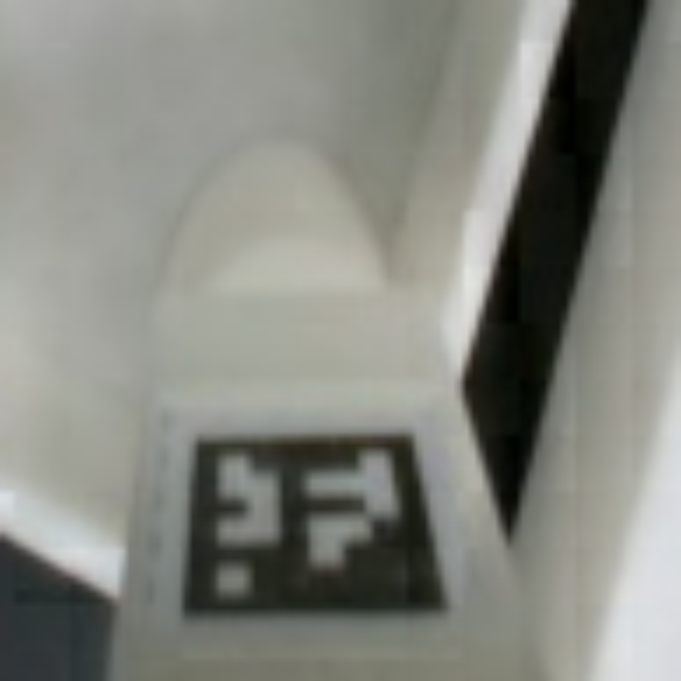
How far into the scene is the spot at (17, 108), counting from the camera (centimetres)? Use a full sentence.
Seen from the camera, the spot at (17, 108) lies at a depth of 14.6 centimetres.
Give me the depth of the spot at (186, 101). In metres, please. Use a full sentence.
The spot at (186, 101) has a depth from the camera of 0.149 metres.
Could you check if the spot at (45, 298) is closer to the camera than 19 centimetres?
yep
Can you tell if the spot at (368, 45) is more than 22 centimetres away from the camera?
nope
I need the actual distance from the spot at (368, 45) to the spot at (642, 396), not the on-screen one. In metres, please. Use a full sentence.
Going straight from the spot at (368, 45) to the spot at (642, 396) covers 0.044 metres.
